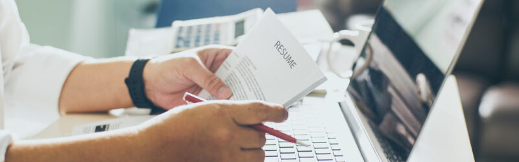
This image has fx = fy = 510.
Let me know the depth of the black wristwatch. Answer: about 659 mm
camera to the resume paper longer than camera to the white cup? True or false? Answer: false
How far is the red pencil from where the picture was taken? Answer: about 492 mm
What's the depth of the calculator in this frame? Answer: about 846 mm
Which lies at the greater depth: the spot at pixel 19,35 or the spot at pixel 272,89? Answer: the spot at pixel 19,35
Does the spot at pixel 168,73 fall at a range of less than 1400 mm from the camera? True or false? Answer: true
